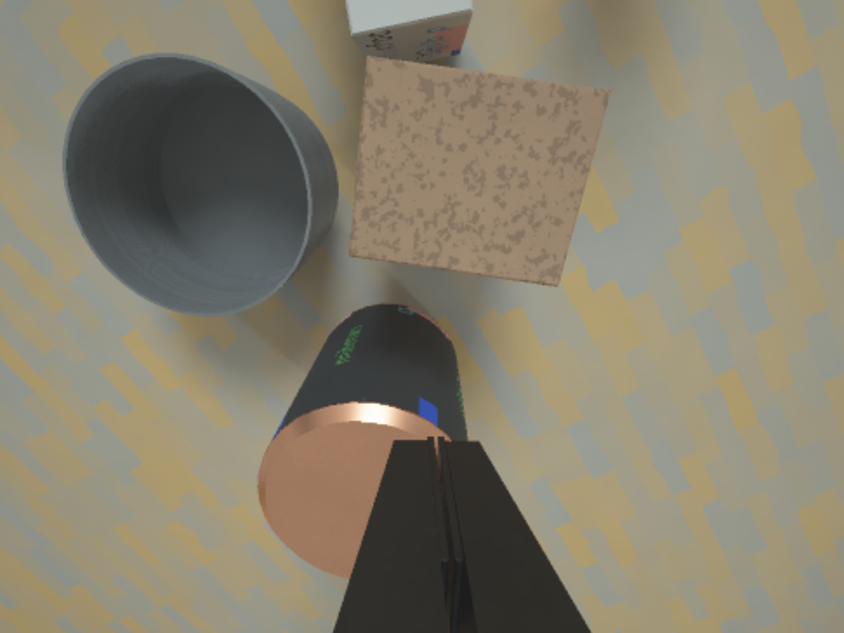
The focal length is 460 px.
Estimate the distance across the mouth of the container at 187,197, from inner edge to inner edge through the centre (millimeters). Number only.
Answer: 88
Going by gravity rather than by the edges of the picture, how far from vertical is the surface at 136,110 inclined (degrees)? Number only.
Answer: 1
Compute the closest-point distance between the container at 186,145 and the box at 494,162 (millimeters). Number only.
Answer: 21
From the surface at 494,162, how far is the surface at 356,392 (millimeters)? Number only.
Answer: 80
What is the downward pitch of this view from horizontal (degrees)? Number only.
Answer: 71
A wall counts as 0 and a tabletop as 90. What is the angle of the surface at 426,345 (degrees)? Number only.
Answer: 0
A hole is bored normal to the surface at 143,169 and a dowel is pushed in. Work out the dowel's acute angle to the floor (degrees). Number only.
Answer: 2
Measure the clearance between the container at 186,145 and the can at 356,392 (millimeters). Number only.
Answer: 33
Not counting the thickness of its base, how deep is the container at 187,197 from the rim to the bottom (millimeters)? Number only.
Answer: 60
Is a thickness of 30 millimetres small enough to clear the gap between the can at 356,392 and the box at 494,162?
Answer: yes
